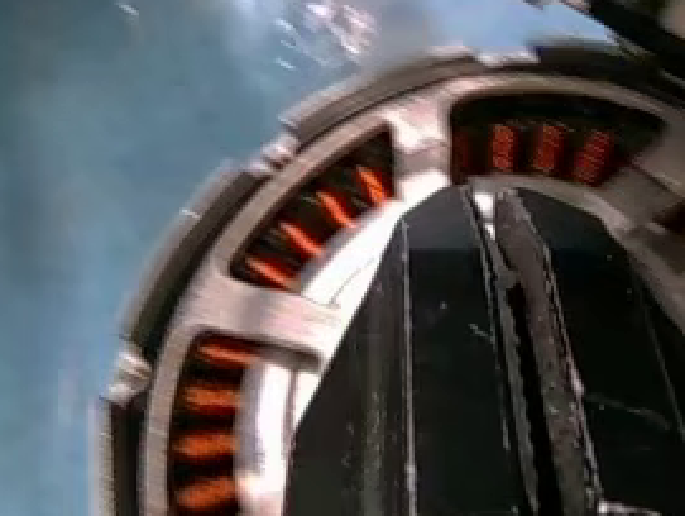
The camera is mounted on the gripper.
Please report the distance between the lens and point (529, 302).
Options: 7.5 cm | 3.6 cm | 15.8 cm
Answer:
7.5 cm
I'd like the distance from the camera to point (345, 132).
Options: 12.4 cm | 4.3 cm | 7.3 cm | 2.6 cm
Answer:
12.4 cm
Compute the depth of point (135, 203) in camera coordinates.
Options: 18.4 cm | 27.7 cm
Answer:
18.4 cm
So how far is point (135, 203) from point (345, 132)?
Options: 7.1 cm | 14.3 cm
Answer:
7.1 cm
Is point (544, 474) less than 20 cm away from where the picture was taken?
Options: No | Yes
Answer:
Yes
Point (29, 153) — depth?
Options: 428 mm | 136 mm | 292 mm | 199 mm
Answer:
199 mm
